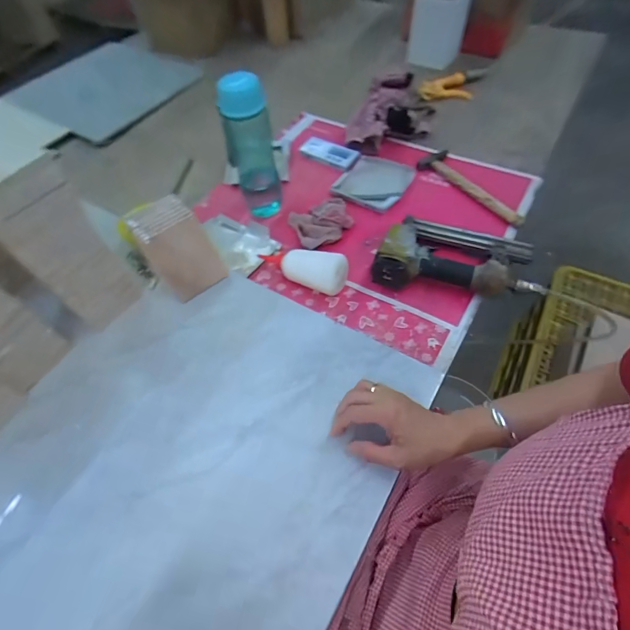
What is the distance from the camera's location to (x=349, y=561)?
38.8cm

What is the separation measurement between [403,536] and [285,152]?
2.510 ft

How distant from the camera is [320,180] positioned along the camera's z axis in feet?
2.60

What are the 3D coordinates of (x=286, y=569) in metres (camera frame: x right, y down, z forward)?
(-0.031, 0.273, 0.391)

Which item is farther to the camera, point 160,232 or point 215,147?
point 215,147

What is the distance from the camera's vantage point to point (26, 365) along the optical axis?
0.49 metres

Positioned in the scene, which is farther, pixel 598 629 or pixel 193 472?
pixel 193 472

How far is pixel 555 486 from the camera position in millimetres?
218

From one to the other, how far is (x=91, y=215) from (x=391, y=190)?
1.930 feet

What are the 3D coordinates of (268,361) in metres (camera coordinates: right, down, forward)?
(-0.067, 0.066, 0.529)

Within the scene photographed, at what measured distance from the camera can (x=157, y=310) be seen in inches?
22.91

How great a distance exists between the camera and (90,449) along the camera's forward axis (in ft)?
1.50

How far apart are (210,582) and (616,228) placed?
2.18 m

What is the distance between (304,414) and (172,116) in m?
0.84

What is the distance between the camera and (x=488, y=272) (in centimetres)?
55.5

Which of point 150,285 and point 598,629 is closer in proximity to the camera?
point 598,629

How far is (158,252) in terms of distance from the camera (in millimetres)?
541

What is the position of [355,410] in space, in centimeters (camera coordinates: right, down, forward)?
(4.6, 11.0, 42.3)

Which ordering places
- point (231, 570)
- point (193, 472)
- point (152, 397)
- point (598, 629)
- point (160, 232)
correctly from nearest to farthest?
point (598, 629) → point (231, 570) → point (193, 472) → point (152, 397) → point (160, 232)

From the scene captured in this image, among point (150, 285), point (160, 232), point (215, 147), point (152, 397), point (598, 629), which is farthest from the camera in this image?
point (215, 147)

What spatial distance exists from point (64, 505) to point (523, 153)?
0.99 m

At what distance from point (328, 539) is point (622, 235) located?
208.9 cm

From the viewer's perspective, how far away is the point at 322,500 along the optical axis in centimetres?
42.2
